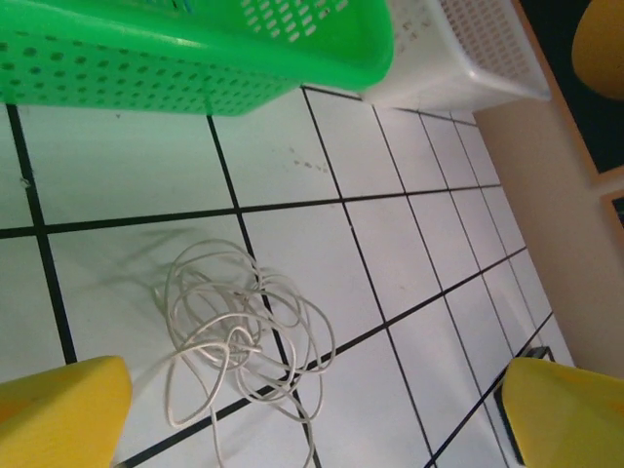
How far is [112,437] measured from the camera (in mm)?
87

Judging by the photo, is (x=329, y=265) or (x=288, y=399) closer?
(x=288, y=399)

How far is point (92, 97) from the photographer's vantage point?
6.46 inches

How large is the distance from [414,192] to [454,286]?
101 millimetres

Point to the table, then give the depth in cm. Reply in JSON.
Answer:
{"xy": [117, 175], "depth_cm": 18.6}

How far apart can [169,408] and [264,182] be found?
14.1 cm

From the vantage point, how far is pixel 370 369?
0.860 feet

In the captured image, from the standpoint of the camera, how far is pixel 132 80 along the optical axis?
15.6 centimetres

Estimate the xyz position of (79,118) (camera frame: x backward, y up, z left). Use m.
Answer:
(-0.183, 0.056, 0.111)

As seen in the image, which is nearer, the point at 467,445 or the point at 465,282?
the point at 467,445

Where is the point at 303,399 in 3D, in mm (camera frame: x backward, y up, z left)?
(-218, -92, 4)

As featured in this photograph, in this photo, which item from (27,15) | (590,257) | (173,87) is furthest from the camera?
(590,257)

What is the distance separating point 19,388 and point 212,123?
0.629 feet

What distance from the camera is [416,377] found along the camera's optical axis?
293mm

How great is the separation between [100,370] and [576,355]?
704 millimetres

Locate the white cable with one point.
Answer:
[239,327]

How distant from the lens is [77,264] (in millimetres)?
162

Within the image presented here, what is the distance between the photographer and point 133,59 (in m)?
0.139

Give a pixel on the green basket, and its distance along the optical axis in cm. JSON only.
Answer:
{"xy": [195, 58], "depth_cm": 12.0}

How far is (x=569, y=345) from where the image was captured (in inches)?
23.50
